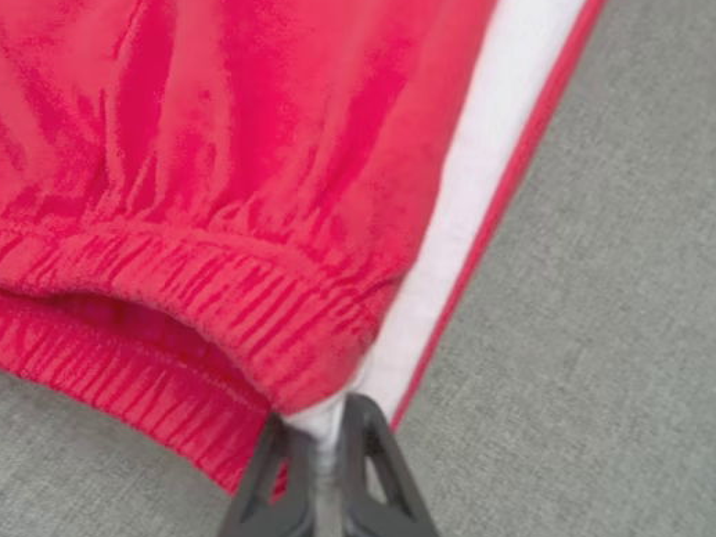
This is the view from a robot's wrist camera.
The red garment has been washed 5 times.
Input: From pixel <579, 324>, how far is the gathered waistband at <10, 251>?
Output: Going straight from pixel <579, 324> to the gathered waistband at <10, 251> covers 14.3cm.
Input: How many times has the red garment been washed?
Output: The red garment has been washed 5 times.
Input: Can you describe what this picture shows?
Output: A gripper with dark fingers is at the gathered elastic edge of a red garment with a white stripe, which lies on a grey textured surface.
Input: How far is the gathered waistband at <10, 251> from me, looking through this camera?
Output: The gathered waistband at <10, 251> sits 15.2cm from the camera.
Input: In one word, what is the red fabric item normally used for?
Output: Wearing
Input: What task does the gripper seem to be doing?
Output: It seems to be grasping a piece of clothing by its elastic edge, perhaps to move or fold it.
